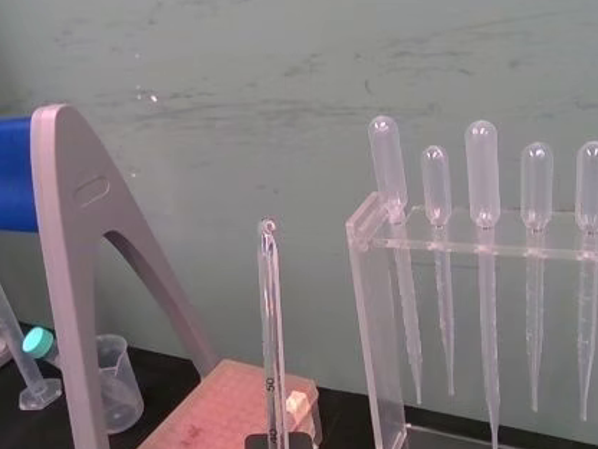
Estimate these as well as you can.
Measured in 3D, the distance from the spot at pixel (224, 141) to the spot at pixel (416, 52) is 26.8 centimeters.
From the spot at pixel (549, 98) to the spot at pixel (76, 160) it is 43.0 centimeters.
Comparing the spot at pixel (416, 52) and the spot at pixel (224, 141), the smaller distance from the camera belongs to the spot at pixel (416, 52).
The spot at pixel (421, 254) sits 64.4 centimeters from the camera.
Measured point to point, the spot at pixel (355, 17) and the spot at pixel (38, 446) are 50.6 centimeters apart.
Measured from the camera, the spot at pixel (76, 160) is 31.9 centimeters away.
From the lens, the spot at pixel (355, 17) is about 59.2 centimeters away.
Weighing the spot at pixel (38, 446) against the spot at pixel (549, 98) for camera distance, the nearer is the spot at pixel (38, 446).
